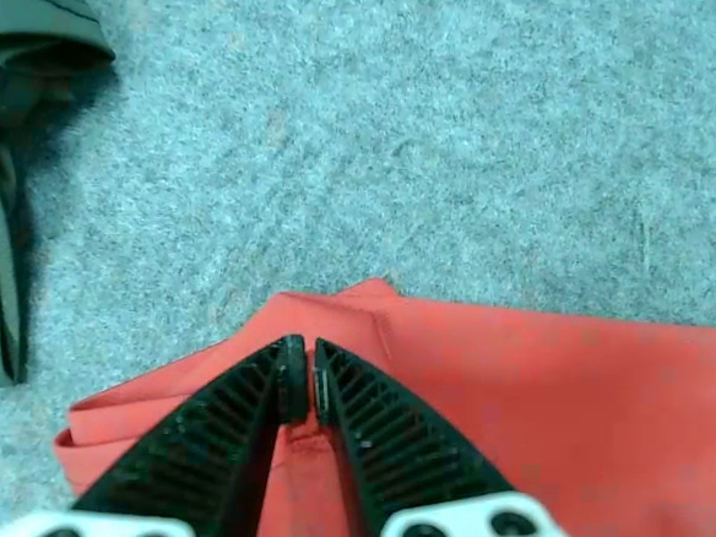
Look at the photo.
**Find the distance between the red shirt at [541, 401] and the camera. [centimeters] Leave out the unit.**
17.3

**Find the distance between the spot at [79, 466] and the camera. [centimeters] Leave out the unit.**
15.7

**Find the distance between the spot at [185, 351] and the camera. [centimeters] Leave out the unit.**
18.1

